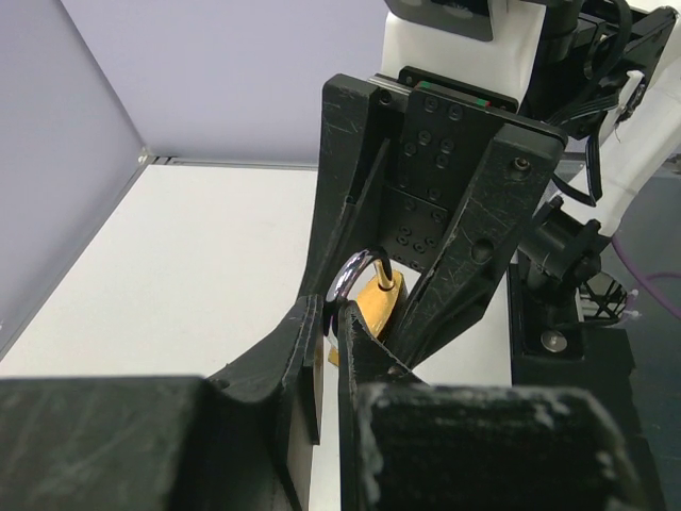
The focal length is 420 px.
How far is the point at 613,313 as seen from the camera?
52.9 cm

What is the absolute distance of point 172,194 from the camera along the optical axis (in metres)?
0.789

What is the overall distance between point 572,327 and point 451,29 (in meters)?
0.477

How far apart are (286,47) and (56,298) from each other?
54.5 centimetres

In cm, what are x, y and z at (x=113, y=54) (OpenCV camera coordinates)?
(-41.5, -36.6, 73.7)

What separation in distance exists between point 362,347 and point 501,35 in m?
0.124

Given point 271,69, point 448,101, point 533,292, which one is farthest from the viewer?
point 271,69

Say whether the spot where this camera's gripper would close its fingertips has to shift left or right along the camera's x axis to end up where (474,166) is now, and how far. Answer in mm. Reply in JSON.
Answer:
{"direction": "right", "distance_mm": 56}

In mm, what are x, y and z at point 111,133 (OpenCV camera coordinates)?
(-457, -246, 806)

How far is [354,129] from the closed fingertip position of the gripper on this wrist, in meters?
0.072

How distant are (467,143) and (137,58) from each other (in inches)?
30.45

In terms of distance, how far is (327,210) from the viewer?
7.21 inches

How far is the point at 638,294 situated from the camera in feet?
1.804

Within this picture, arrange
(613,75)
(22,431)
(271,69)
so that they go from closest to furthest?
1. (22,431)
2. (613,75)
3. (271,69)

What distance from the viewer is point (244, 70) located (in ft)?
2.353

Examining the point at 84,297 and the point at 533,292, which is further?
the point at 84,297

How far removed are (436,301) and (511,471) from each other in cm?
13.8

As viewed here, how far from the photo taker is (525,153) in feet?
0.459

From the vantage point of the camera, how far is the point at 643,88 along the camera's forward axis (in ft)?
0.822

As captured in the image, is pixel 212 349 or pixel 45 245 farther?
pixel 45 245

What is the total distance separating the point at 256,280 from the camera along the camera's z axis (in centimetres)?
63.7

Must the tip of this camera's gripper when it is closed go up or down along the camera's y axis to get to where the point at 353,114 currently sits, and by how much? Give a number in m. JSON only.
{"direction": "up", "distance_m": 0.074}

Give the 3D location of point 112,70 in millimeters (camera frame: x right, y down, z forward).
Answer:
(-431, -350, 763)

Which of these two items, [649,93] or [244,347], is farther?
[244,347]

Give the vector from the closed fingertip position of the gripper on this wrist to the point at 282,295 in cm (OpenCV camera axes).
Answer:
(-8.7, 3.6, 46.5)

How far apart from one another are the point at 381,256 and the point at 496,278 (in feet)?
0.161

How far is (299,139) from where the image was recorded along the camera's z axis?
0.811m
